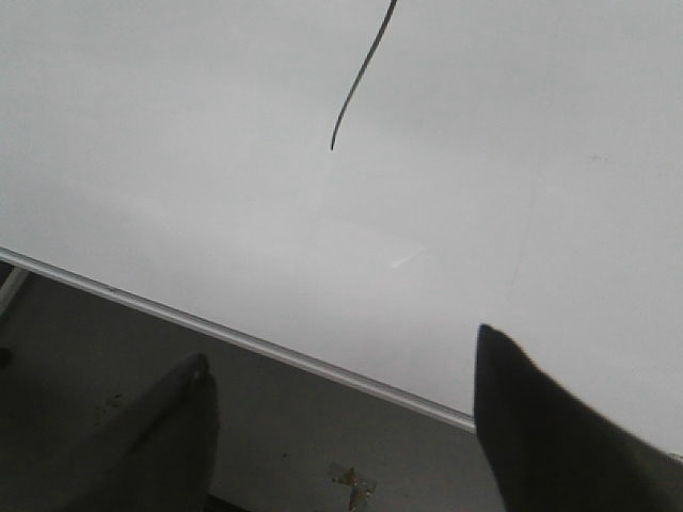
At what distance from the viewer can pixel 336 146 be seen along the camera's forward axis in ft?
1.208

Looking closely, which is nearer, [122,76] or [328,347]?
[122,76]

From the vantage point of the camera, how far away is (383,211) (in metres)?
0.382

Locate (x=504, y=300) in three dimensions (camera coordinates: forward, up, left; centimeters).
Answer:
(38.5, -4.1, -12.1)

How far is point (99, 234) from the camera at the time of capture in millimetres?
495

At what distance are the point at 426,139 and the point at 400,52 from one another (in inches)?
2.22

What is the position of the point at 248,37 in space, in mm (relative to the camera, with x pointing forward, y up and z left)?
(349, 136, 60)

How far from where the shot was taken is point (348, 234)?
402 mm

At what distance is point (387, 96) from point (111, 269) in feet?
1.081

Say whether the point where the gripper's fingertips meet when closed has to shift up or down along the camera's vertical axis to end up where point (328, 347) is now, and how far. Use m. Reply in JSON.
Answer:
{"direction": "down", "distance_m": 0.061}

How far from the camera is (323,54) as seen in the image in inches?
13.28

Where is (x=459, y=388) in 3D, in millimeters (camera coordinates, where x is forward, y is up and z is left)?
(444, -122, -102)

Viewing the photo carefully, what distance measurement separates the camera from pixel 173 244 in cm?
46.9

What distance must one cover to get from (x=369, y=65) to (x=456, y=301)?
0.605ft

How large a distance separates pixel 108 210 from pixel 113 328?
0.832 m

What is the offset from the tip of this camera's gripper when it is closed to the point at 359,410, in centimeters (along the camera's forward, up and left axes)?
(100.9, -32.3, -4.1)

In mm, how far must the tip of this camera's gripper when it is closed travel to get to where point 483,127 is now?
251

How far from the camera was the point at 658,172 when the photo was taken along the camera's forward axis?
1.009 ft

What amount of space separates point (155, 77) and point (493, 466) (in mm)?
368

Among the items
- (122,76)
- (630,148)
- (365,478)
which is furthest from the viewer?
(365,478)

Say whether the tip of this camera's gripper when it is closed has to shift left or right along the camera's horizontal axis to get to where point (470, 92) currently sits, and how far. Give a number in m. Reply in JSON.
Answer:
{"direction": "right", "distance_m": 0.077}

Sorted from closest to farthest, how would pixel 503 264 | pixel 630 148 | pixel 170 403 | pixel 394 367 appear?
pixel 170 403, pixel 630 148, pixel 503 264, pixel 394 367

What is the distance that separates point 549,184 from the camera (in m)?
0.332

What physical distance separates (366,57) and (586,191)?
16.0 centimetres

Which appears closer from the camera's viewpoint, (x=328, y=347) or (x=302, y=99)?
(x=302, y=99)

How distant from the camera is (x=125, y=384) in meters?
1.165

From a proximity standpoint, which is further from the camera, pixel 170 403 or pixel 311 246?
pixel 311 246
